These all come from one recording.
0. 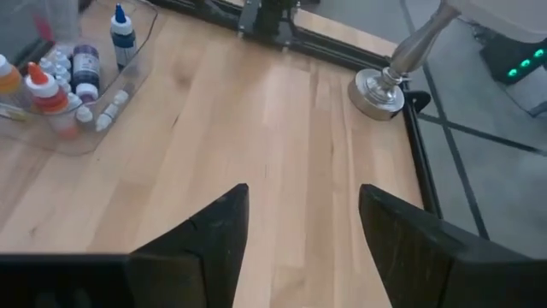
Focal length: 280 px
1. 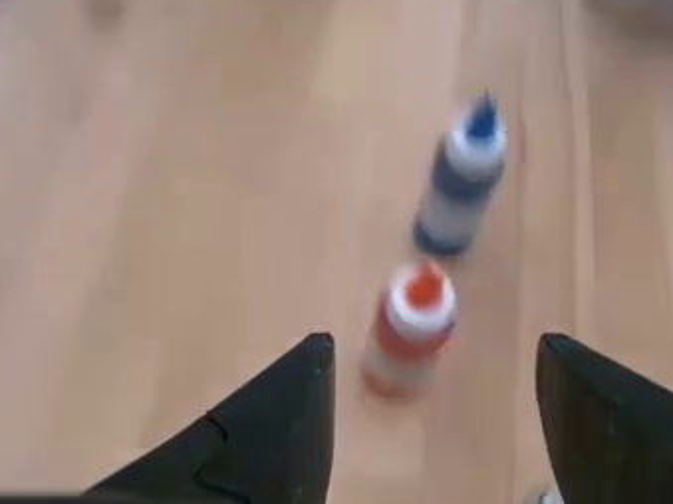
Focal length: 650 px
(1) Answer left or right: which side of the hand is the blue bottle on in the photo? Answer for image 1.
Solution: Right
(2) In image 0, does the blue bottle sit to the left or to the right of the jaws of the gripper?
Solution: Left
